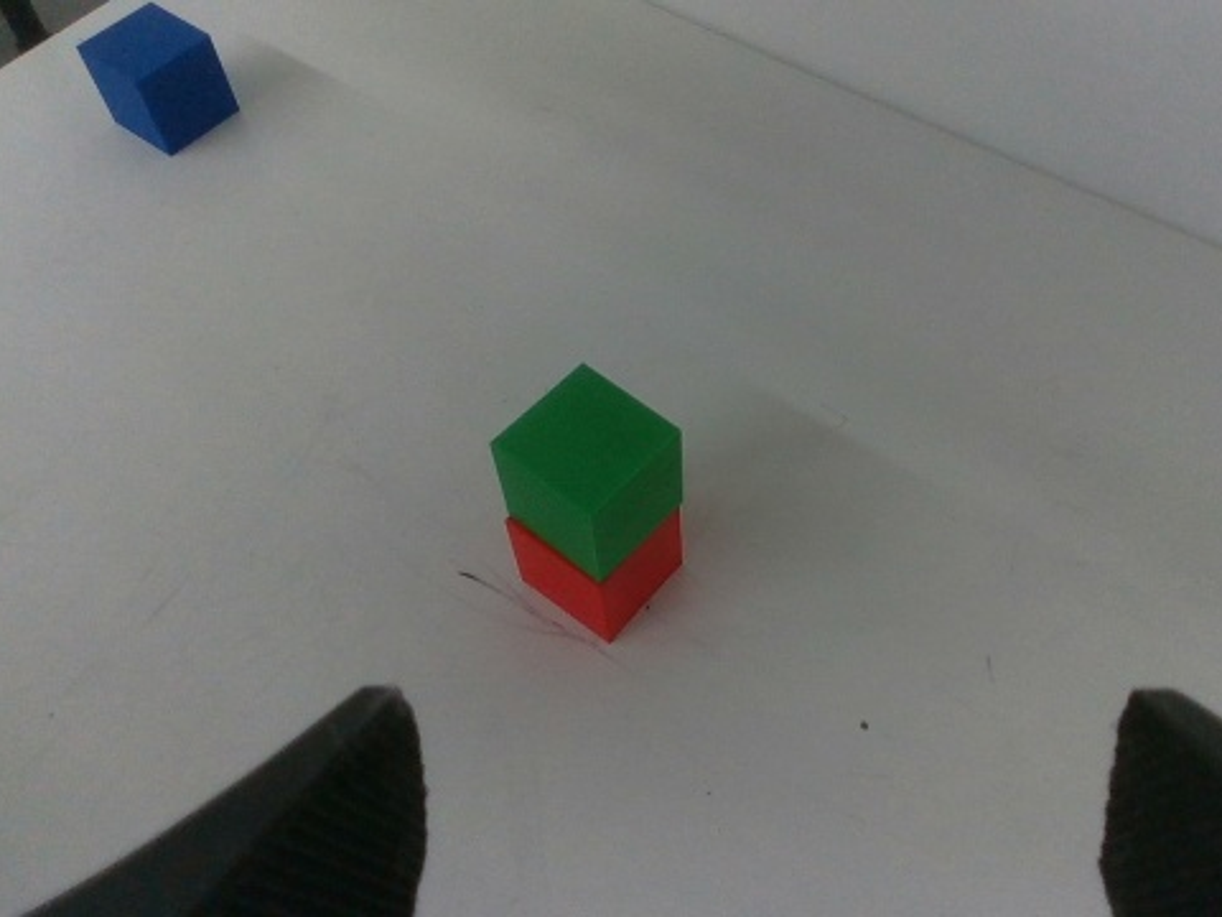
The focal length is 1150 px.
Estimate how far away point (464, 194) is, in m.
0.621
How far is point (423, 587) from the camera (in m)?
0.503
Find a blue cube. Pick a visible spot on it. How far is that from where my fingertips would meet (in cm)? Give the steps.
Where the fingertips would meet: at (774, 763), depth ≈ 11.9 cm
Blue cube: at (159, 75), depth ≈ 59.3 cm
Forward = object depth - fingertip depth = 59.3 - 11.9 = 47.4 cm
Right of the fingertips ≈ -28.9 cm
Down from the fingertips ≈ -22.7 cm
Total distance = √(forward² + right² + down²) = √(47.4² + (-28.9)² + (-22.7)²) = 60.0 cm
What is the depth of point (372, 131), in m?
0.648
